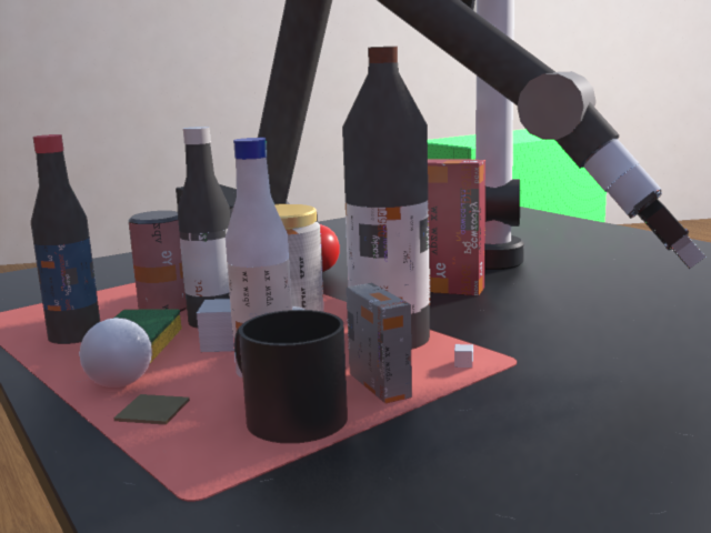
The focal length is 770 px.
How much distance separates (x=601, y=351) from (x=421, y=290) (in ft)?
0.643

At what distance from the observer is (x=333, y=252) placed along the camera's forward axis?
1098 millimetres

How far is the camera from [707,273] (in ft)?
3.454

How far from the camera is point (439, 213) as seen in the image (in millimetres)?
981

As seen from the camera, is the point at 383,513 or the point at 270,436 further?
the point at 270,436

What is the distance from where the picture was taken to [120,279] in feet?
3.714

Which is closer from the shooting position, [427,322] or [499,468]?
[499,468]

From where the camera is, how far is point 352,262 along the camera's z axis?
80.7 centimetres

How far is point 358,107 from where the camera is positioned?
76.8cm

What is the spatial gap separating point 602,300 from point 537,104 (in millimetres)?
282

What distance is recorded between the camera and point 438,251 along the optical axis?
0.995 metres

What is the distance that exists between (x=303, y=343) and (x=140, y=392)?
8.57 inches

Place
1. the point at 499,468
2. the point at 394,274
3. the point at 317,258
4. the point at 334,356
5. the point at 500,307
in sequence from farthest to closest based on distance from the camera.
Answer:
the point at 500,307 > the point at 317,258 > the point at 394,274 > the point at 334,356 > the point at 499,468

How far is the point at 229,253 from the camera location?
2.393ft

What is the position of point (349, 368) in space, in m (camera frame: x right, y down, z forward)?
(-0.006, 0.100, 0.755)

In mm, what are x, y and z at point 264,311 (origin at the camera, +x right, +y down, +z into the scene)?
(-86, 43, 732)

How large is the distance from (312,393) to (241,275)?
0.160 meters
